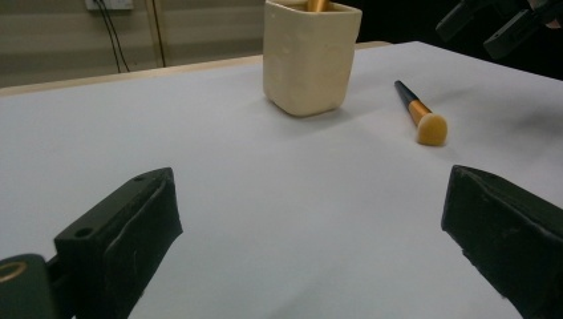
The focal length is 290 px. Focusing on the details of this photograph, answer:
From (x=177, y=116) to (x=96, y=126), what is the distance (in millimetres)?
77

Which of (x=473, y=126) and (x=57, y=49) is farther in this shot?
(x=57, y=49)

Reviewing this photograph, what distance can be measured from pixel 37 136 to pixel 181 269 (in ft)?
0.70

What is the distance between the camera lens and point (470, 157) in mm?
284

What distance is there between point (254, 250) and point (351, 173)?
0.11 metres

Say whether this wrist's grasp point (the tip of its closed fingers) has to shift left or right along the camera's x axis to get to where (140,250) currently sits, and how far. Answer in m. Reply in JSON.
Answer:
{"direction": "left", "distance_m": 0.045}

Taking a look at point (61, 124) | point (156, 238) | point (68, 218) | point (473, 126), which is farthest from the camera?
point (473, 126)

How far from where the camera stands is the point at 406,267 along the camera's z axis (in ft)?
0.58

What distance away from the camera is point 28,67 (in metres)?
1.10

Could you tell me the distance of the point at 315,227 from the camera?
0.649 feet

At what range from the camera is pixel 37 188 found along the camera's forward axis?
0.21 meters

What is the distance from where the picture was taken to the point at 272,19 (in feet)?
0.95

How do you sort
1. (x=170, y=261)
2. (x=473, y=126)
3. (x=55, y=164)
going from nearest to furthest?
(x=170, y=261) → (x=55, y=164) → (x=473, y=126)

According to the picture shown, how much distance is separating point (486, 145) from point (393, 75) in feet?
0.68

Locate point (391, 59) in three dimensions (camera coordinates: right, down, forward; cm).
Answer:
(20.6, -18.9, 54.1)

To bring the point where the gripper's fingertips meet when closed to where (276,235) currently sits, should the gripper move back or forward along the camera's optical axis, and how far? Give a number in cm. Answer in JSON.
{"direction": "forward", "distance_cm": 7.7}

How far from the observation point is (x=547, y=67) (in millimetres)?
805

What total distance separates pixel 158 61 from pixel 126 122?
1.27 metres

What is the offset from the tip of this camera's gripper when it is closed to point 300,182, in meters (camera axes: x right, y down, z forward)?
(0.006, 0.011, 0.122)

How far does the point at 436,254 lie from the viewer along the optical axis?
186mm

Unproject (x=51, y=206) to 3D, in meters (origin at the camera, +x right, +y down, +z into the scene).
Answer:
(-0.160, 0.033, 0.198)

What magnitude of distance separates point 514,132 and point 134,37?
4.669 ft

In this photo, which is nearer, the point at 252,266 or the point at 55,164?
the point at 252,266

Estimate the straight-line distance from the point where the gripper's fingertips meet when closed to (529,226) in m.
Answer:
0.07

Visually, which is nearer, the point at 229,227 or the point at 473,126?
the point at 229,227

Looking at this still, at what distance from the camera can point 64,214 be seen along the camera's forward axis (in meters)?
0.19

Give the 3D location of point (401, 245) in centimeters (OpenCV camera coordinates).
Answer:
(7.9, 5.7, 19.0)
